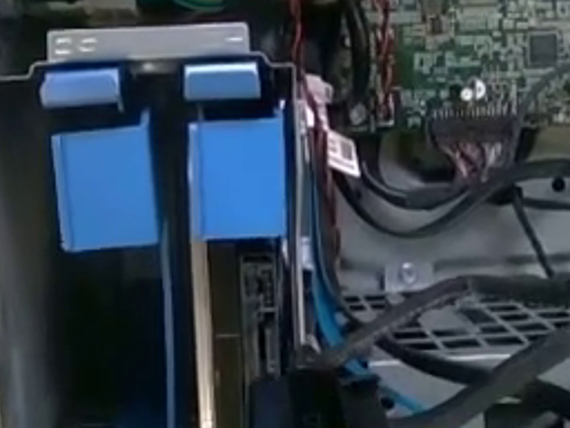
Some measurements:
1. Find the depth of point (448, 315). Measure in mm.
313
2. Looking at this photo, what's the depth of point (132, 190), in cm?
19.2
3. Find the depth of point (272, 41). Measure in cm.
27.2
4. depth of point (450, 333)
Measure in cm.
29.2
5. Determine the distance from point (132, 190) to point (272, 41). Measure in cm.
9.8
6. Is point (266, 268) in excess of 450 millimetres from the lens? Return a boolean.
False
